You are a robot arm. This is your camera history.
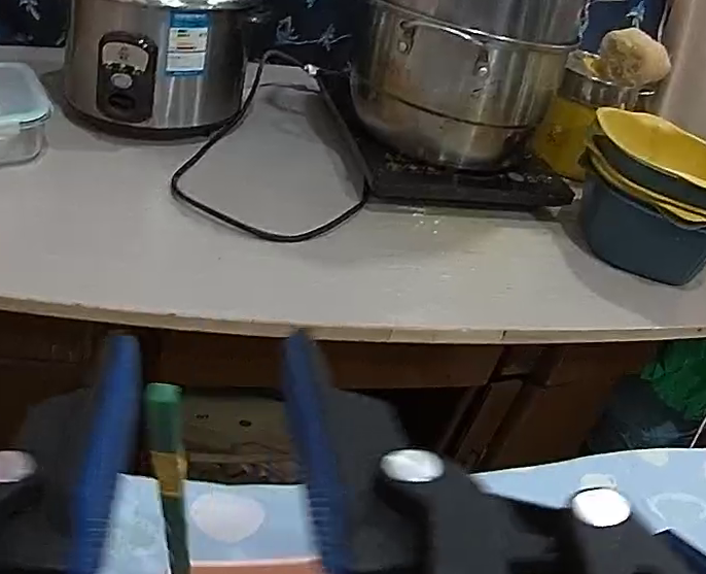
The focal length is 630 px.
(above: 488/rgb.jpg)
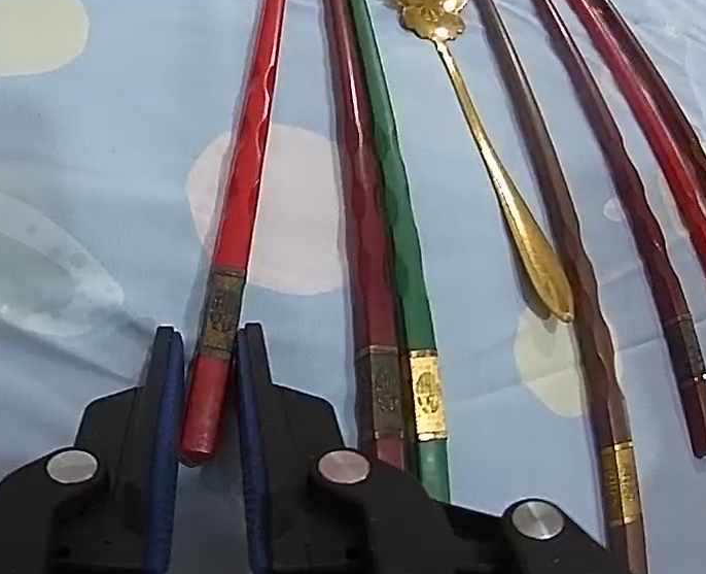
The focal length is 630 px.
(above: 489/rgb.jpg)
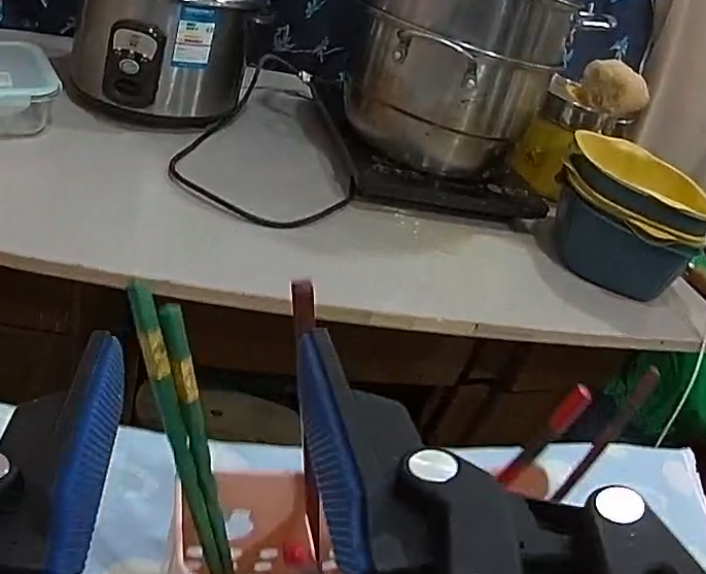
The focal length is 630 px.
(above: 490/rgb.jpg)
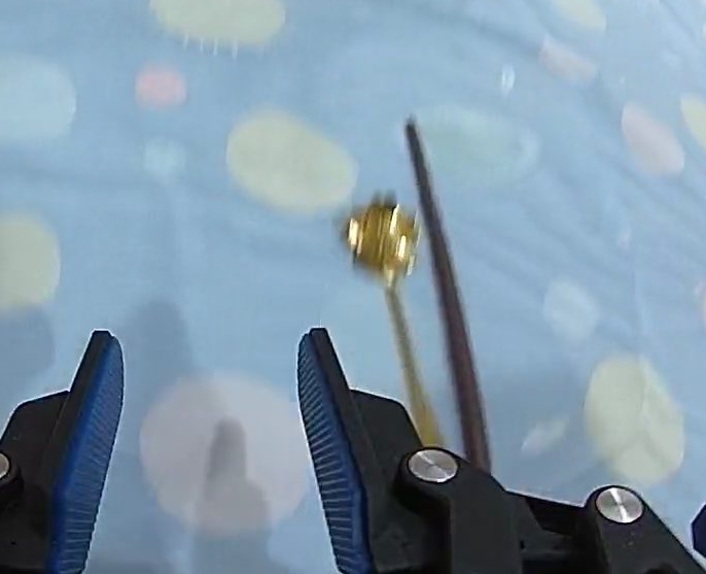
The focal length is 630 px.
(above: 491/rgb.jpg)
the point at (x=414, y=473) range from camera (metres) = 0.084
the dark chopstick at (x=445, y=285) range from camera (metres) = 0.220
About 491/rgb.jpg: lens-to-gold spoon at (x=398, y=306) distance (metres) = 0.210
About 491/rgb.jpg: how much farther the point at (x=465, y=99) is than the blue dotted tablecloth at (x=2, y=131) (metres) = 0.091
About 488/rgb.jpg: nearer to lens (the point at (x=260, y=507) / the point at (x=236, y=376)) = point at (x=260, y=507)
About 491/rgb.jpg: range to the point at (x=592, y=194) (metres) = 0.274
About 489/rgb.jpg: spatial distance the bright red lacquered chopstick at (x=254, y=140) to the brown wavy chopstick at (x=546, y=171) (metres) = 0.084
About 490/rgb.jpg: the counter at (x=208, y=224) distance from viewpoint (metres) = 0.626
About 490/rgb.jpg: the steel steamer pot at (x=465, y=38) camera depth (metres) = 0.676
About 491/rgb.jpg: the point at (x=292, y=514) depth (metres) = 0.164
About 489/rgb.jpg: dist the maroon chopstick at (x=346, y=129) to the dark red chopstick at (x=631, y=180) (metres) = 0.093
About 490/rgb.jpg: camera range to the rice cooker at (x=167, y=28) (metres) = 0.679
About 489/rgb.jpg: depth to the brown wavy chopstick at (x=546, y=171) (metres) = 0.174
